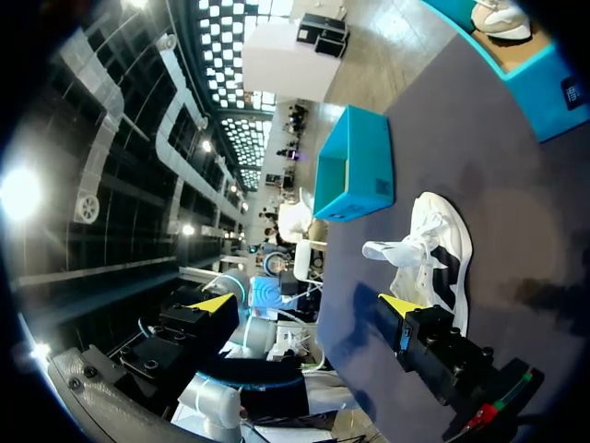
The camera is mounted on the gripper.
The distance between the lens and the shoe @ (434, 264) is 24 centimeters.
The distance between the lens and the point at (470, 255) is 23 centimeters.
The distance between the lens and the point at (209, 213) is 749 centimeters.
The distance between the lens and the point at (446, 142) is 29 centimeters.
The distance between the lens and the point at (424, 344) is 5 centimeters.
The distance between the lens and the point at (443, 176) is 31 centimeters.
